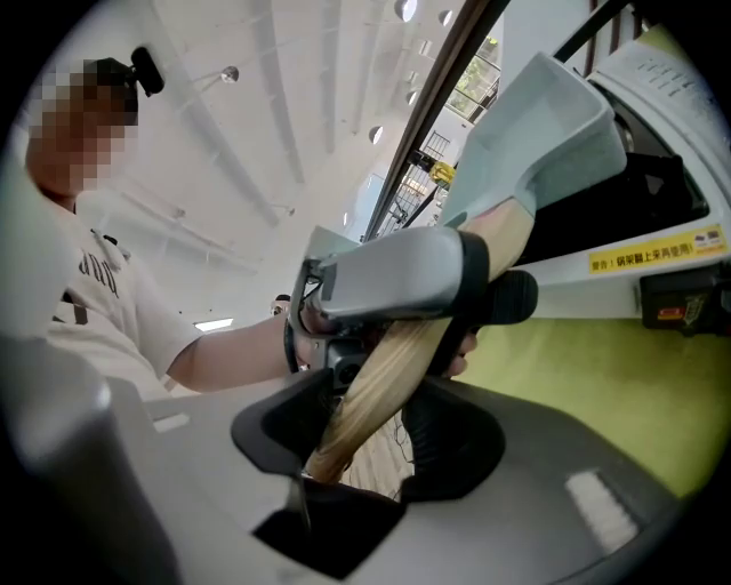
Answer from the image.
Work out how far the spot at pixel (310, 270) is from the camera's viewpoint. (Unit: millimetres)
approx. 141 millimetres
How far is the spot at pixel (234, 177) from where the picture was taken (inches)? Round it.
approx. 92 inches
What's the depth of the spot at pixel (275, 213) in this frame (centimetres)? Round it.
approx. 408 centimetres
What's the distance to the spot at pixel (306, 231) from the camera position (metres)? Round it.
approx. 4.56 metres
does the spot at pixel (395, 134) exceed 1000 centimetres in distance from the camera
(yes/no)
no
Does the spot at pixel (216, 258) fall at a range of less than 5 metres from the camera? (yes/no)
yes
